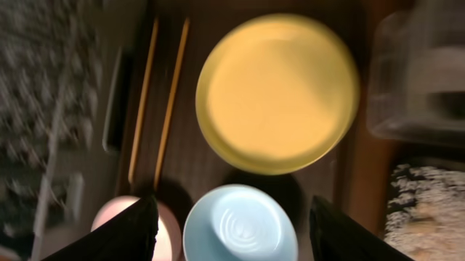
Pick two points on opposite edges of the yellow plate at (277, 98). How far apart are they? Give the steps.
Real size ≈ 18.5 cm
Opposite edges: (222, 40), (331, 148)
Size in the image = √((331 - 222)² + (148 - 40)²) = 153 px
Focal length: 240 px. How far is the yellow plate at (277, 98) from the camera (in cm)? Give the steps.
Distance from the camera = focal length × real size / size in the image = 240 × 18.5 / 153 = 29.0 cm
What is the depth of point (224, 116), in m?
0.306
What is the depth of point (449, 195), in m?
0.235
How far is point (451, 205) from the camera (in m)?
0.233
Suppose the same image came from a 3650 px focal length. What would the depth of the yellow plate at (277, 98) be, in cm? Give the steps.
Distance from the camera = focal length × real size / size in the image = 3650 × 18.5 / 153 = 441.3 cm
